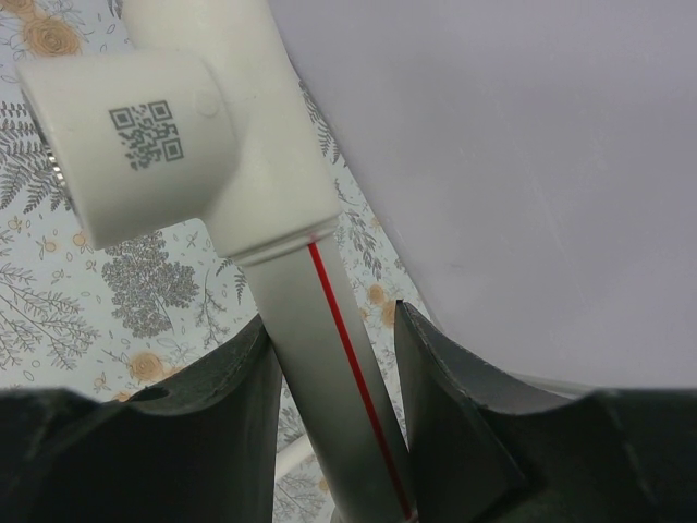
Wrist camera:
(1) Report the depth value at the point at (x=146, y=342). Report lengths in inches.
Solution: approximately 17.3 in
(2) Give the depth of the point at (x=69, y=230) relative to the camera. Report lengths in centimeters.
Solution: approximately 40.7 cm
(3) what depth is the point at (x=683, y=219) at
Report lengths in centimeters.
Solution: approximately 36.5 cm
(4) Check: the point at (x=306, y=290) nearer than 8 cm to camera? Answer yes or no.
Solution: no
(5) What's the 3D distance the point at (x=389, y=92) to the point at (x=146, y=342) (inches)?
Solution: approximately 15.1 in
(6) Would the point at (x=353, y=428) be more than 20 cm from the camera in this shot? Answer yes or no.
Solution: no
